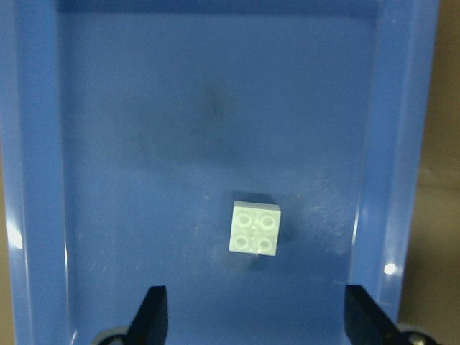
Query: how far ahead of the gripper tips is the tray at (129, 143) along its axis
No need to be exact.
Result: about 12 cm
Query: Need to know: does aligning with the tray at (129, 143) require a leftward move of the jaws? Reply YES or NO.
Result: YES
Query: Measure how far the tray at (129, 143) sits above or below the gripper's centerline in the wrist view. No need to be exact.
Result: 7 cm up
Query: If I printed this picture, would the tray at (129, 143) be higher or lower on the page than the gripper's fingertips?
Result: higher
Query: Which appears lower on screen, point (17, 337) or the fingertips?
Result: point (17, 337)
